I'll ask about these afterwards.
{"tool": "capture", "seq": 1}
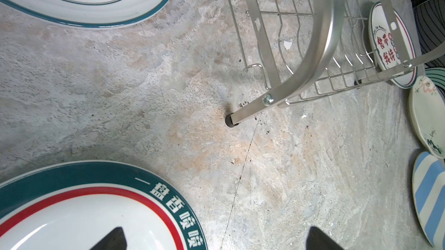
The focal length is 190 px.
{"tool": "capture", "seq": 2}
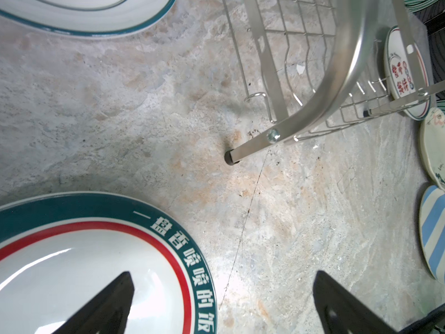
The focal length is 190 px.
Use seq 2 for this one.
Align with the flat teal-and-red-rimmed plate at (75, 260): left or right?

Left.

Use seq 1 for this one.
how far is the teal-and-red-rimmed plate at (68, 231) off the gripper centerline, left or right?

12.0cm left.

